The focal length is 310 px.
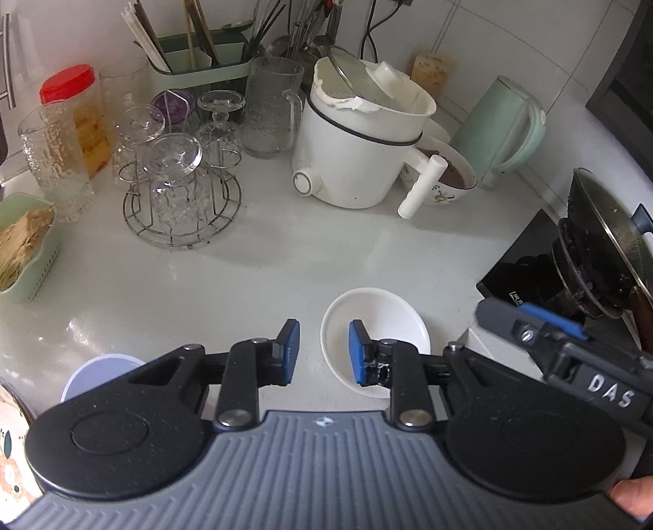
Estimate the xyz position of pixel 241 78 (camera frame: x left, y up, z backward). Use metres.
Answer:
(0.133, 0.292, -0.405)

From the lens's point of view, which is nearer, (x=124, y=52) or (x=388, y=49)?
(x=124, y=52)

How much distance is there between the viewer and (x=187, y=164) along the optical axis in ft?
0.82

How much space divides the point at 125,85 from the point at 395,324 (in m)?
0.48

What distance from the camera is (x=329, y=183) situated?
417 mm

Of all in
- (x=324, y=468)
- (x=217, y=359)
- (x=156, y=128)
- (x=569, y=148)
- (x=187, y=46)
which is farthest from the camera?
(x=569, y=148)

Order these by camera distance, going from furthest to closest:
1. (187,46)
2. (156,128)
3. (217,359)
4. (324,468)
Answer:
(187,46)
(156,128)
(217,359)
(324,468)

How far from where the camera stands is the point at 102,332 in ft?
0.86

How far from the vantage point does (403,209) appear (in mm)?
443

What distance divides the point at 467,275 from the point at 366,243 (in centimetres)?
17.6

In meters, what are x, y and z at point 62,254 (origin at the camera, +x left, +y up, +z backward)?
(0.340, 0.011, -0.287)

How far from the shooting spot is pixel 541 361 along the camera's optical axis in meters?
0.12

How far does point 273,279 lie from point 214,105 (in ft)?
0.74

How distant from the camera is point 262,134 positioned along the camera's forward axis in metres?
0.44

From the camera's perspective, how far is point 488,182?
0.61 metres

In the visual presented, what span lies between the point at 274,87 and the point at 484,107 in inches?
17.59

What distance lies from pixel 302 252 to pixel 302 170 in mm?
116

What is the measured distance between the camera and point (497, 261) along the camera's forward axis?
497 millimetres

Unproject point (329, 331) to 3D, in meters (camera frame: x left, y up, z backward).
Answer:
(-0.003, -0.067, -0.303)

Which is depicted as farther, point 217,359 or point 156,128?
point 156,128

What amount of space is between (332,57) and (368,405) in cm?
40.3

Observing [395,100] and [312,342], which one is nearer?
[312,342]

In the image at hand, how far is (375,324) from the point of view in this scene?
35.0 cm
